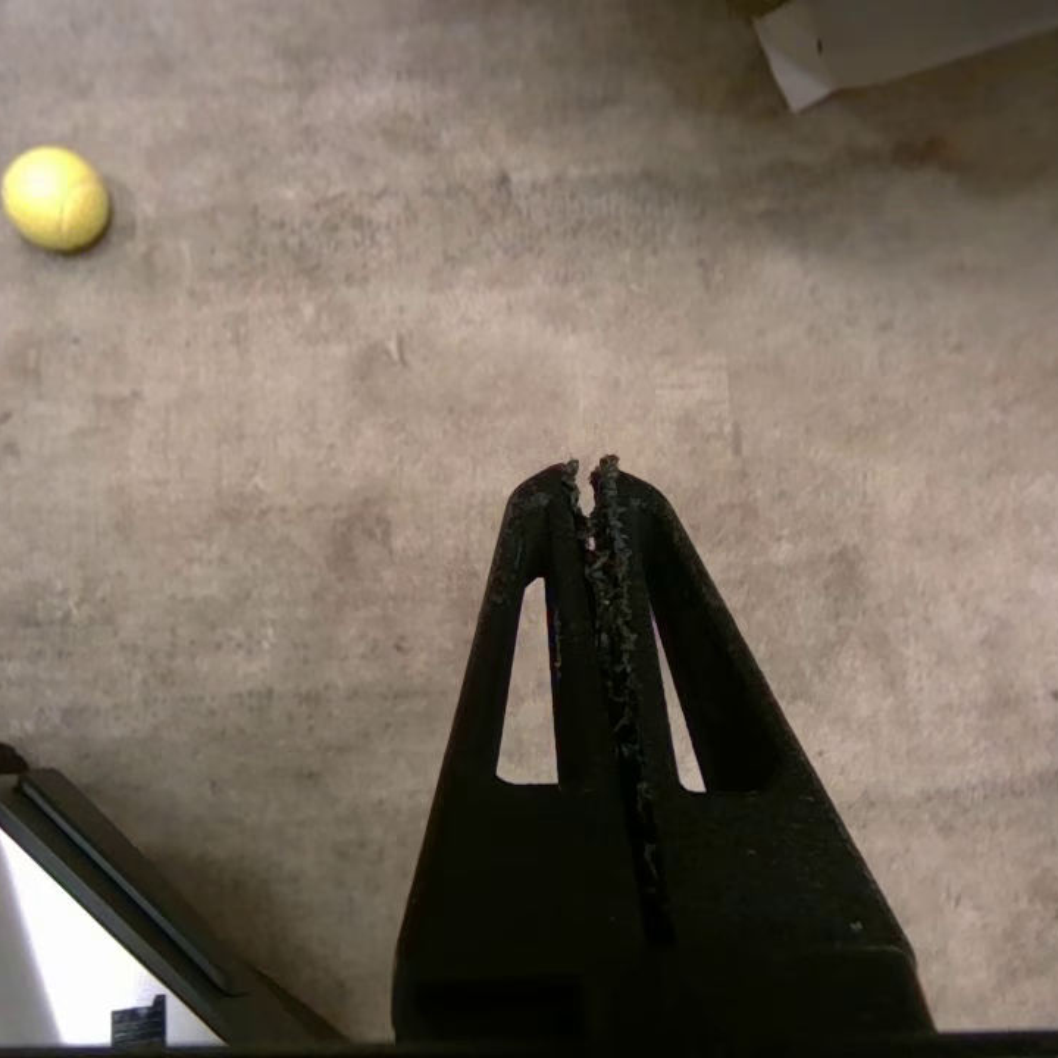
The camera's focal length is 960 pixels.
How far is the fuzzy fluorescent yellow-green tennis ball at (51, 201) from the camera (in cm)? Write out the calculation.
True size ~ 6.2 cm
Edge pixels: (12, 221), (98, 178)
Size in pixels = sqrt((98 - 12)**2 + (221 - 178)**2) = 96 px
Distance = focal length * true size / size in pixels = 960 * 6.2 / 96 = 62.0 cm
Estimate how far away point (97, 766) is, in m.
0.597
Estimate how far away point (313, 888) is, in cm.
58.3
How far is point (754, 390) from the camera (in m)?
0.647
